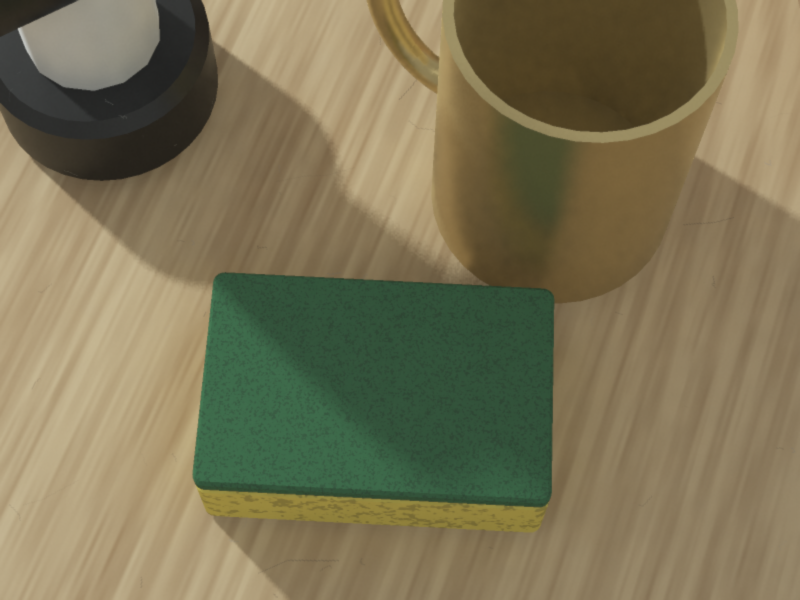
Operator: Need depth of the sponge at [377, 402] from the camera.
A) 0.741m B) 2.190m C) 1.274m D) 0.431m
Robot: D) 0.431m
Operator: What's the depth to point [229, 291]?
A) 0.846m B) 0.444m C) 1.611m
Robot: B) 0.444m
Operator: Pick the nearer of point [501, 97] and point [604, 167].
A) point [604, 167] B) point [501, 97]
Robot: A) point [604, 167]
